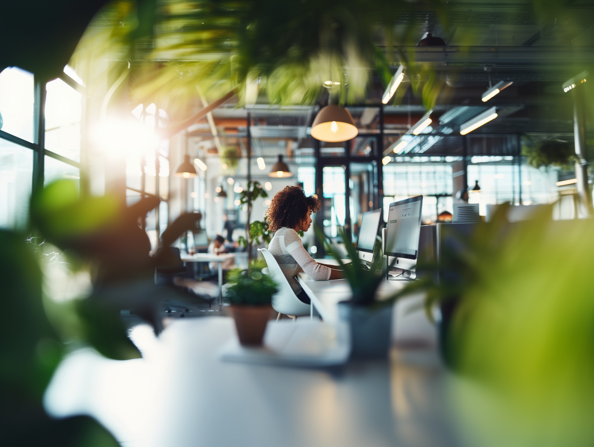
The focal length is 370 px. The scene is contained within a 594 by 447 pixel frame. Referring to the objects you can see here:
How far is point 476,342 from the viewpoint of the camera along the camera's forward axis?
0.45m

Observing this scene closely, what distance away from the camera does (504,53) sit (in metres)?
4.67

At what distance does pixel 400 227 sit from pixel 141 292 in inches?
82.7

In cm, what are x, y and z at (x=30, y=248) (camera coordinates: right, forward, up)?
(-22, 30, -2)

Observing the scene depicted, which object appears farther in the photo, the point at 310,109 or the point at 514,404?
the point at 310,109

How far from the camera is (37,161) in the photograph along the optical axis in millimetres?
3525

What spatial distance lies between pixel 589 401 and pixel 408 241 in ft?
5.75

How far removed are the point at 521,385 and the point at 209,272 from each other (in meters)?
8.45

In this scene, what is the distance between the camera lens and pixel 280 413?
0.46 meters

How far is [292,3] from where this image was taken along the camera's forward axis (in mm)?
378

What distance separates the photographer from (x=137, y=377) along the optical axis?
21.6 inches

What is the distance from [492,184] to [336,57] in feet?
39.0

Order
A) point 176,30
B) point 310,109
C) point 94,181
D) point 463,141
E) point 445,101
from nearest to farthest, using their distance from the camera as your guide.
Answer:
1. point 94,181
2. point 176,30
3. point 310,109
4. point 445,101
5. point 463,141

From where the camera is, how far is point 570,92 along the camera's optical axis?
237 inches

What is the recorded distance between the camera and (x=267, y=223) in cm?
577

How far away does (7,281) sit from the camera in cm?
28

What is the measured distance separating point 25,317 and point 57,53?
29 cm

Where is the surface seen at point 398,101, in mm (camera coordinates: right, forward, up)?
(153, 553, 185)

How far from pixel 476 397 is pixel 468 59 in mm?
5167

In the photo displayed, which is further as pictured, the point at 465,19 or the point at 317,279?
the point at 317,279

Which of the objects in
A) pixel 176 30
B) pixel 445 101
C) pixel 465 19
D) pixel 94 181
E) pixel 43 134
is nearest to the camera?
pixel 94 181

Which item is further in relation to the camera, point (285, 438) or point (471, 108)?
point (471, 108)

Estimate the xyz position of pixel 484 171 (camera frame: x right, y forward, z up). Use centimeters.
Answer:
(554, 1082, 155)
